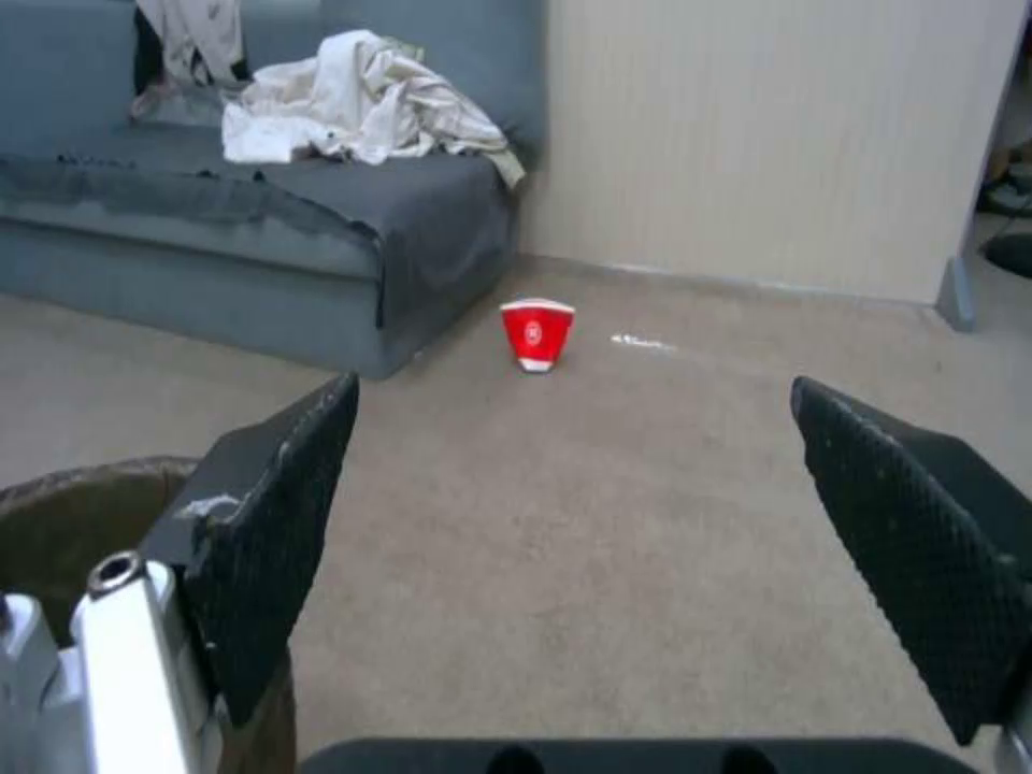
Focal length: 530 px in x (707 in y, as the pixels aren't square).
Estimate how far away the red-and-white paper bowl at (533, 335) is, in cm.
107.8
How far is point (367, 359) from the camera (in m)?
1.053
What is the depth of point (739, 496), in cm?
80.2
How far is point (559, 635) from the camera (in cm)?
60.4
